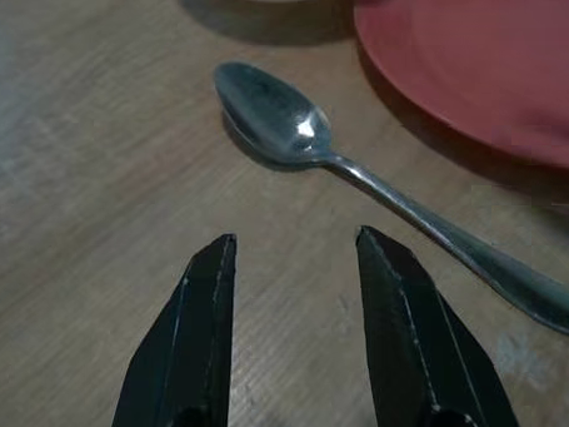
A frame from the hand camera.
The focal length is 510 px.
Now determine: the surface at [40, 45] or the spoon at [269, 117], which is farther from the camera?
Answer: The surface at [40, 45].
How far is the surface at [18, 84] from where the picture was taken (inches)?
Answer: 10.7 inches.
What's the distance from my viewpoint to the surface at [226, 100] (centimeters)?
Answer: 24.5 centimeters.
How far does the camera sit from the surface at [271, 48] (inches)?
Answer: 11.5 inches.
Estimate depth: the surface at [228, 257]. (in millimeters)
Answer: 97 millimeters.
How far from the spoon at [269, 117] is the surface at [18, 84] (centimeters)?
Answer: 14.6 centimeters.
